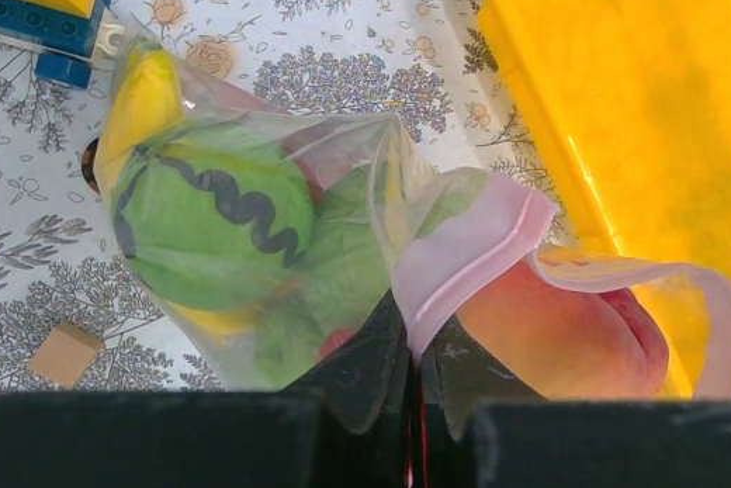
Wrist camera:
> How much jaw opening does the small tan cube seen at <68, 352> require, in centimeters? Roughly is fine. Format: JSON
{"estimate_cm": 3}
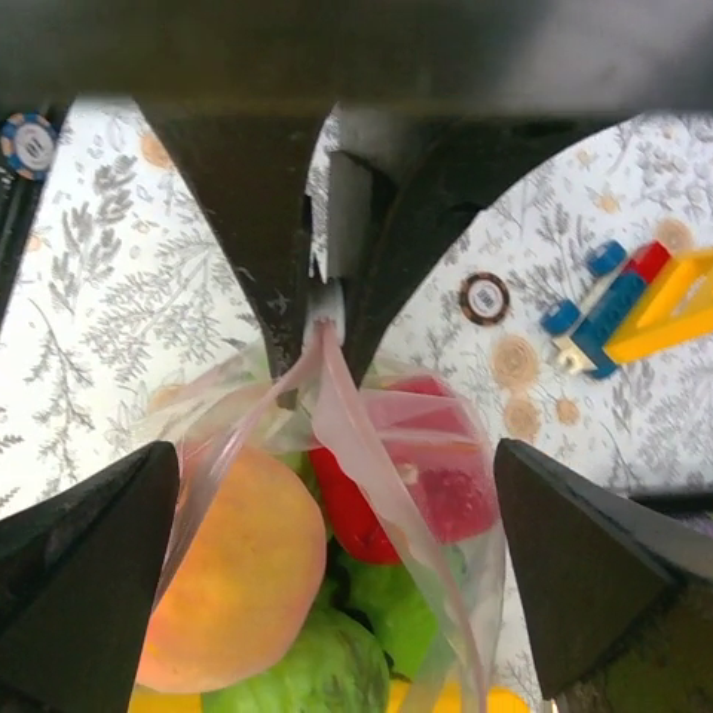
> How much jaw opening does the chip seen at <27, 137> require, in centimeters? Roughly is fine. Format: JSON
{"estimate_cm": 3}
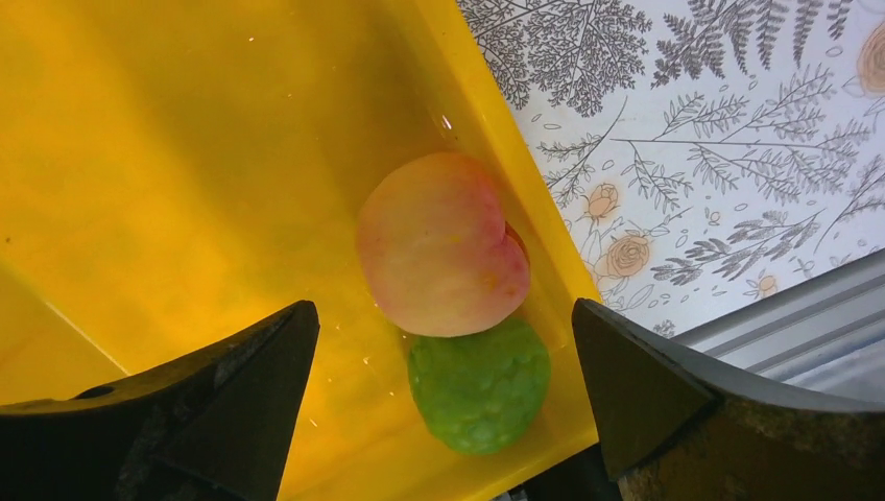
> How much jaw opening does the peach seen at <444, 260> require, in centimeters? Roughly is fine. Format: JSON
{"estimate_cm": 6}
